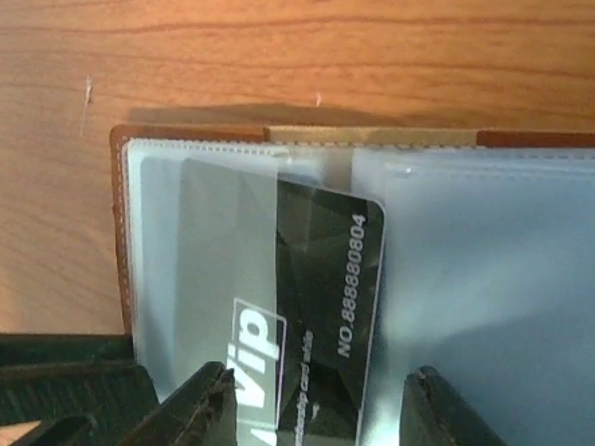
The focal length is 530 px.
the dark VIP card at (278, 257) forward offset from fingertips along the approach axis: 2 cm
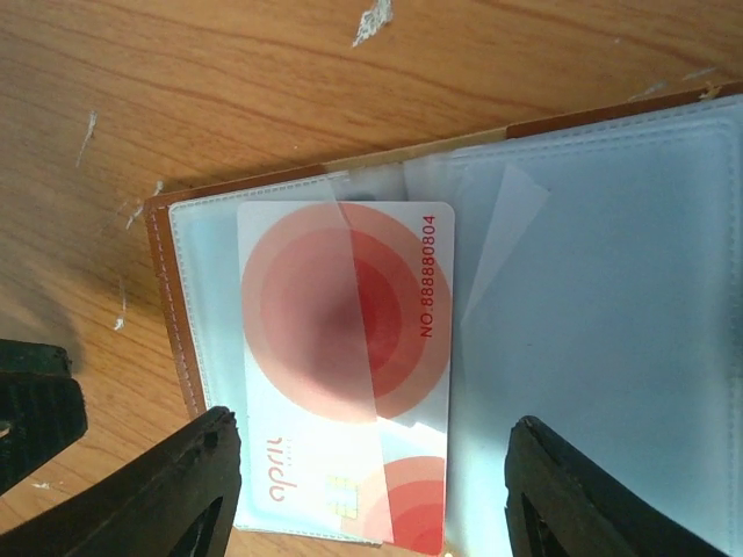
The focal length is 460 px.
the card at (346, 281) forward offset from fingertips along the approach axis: 2 cm
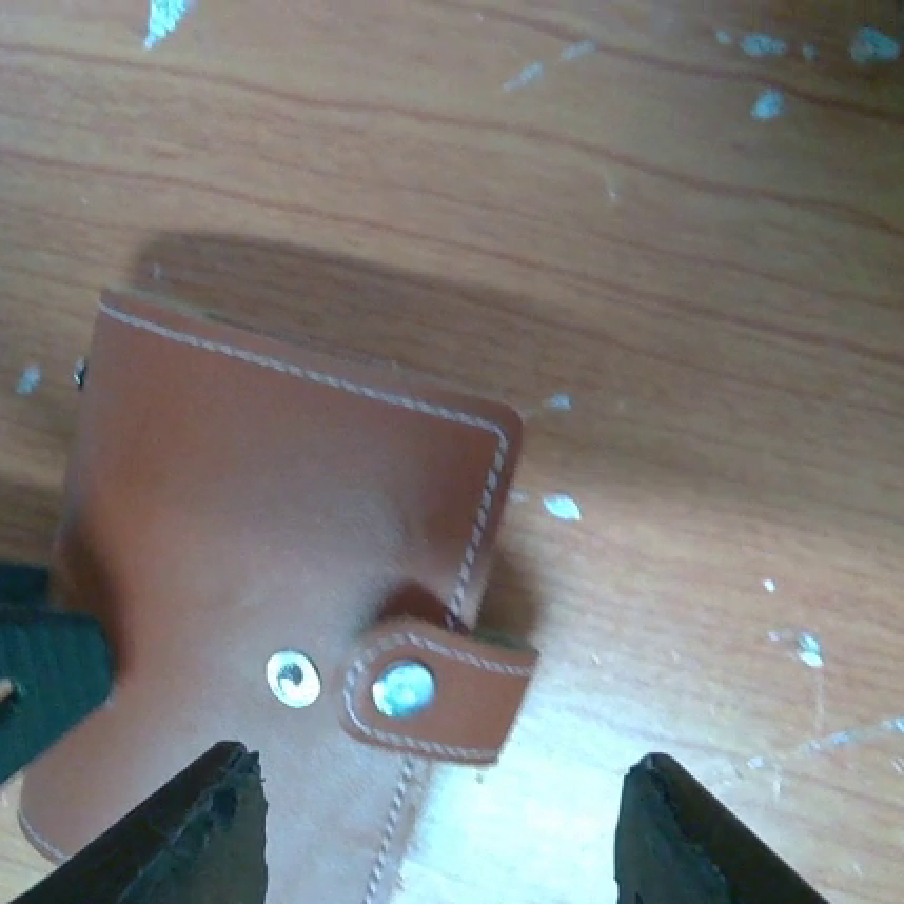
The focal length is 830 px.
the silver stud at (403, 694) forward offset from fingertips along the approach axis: 3 cm
